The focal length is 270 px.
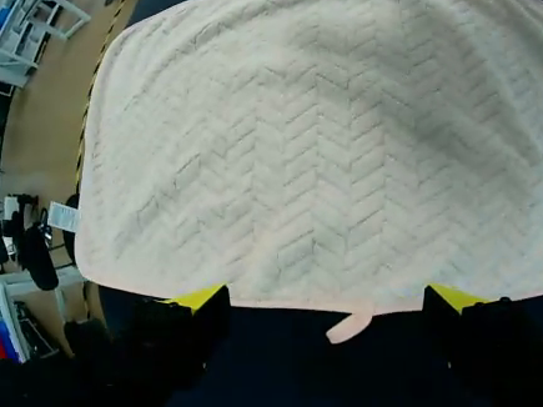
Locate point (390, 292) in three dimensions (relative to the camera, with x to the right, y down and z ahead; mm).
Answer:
(84, 67, 171)

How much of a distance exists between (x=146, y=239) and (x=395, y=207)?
0.23m

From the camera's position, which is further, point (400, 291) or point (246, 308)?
point (246, 308)

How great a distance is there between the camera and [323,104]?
0.19m

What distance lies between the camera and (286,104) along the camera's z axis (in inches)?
7.85

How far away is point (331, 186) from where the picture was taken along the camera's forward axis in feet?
0.62

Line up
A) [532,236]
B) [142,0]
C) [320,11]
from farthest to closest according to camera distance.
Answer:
[142,0]
[320,11]
[532,236]

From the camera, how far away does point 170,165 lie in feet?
0.77

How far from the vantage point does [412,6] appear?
6.47 inches

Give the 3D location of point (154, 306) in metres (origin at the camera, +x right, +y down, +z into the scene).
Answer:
(-0.043, 0.036, 0.083)

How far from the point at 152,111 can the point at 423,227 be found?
0.892ft

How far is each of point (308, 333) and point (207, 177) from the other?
151mm

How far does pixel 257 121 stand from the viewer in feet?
0.68

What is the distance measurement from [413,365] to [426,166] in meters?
0.16

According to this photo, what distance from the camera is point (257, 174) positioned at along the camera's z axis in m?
0.20

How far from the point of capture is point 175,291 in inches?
8.98

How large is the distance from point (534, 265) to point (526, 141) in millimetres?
106

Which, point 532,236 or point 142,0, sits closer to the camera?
point 532,236

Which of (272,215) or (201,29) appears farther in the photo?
(201,29)

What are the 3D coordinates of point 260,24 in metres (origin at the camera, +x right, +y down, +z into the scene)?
(-0.019, -0.168, 0.210)

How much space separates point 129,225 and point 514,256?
14.05 inches

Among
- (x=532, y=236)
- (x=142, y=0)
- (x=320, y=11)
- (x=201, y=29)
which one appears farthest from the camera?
(x=142, y=0)

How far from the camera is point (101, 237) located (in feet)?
0.87
